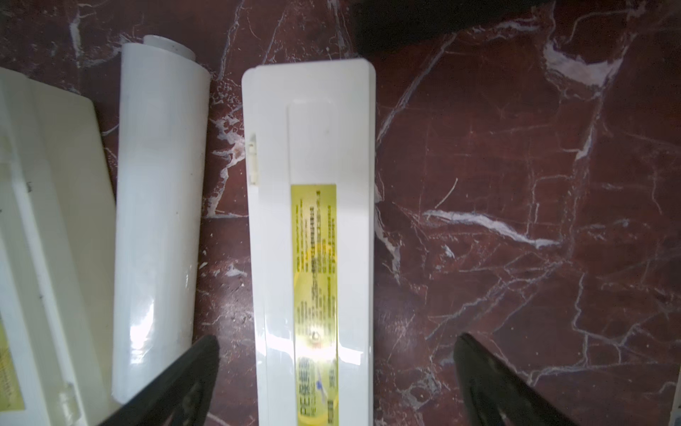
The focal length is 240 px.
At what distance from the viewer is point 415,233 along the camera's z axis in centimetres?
24.8

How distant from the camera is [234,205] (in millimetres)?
266

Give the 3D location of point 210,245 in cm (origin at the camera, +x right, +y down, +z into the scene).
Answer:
(-14.3, 3.8, 27.4)

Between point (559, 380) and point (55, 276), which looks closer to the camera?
point (55, 276)

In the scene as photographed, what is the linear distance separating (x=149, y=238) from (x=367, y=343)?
206 millimetres

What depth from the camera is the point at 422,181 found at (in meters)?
0.242

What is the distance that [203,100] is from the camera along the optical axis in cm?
23.0

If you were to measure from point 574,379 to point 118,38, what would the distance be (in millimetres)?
591

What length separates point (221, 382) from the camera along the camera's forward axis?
11.44 inches

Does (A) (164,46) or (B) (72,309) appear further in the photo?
(B) (72,309)

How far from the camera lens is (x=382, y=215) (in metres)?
0.250

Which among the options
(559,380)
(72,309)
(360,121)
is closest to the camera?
(360,121)

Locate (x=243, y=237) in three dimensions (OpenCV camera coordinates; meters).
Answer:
(-0.102, 0.028, 0.268)

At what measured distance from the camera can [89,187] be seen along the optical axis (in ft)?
0.836

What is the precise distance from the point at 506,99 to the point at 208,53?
303 millimetres

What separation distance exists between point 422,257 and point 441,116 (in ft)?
0.436

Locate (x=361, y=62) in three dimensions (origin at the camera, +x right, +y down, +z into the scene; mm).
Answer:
(16, -85, 148)

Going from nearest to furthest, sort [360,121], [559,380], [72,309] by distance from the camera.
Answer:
1. [360,121]
2. [72,309]
3. [559,380]

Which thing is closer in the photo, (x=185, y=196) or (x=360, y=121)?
(x=360, y=121)

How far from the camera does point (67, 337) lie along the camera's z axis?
8.57 inches

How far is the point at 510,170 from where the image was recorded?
0.231m

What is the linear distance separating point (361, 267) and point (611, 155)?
0.261 metres
